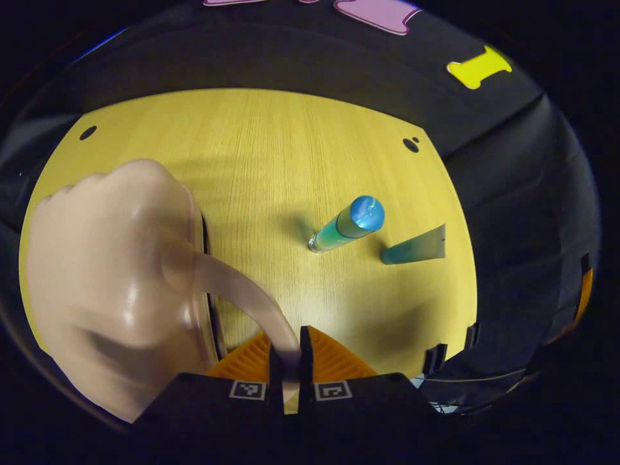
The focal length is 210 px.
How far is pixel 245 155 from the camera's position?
0.964ft

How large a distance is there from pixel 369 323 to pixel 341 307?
6.2cm

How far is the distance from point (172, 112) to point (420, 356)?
74.6cm

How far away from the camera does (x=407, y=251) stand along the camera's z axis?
0.281m

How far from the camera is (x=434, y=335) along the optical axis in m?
0.324

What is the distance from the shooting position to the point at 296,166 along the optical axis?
0.318 metres

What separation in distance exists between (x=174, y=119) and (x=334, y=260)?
419 millimetres

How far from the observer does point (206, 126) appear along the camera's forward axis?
28.8 centimetres

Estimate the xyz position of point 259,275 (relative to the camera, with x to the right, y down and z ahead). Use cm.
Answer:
(-6.6, 6.5, 26.3)

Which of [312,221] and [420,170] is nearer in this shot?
[312,221]

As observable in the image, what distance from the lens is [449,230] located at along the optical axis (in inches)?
15.92

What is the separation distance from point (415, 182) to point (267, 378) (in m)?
0.460

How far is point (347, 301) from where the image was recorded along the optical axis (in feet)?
0.944

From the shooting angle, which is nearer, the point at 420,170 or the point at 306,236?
the point at 306,236

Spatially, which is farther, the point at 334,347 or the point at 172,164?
the point at 172,164

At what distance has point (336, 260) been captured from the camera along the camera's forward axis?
11.82 inches

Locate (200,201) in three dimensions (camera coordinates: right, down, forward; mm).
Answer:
(-154, -50, 261)
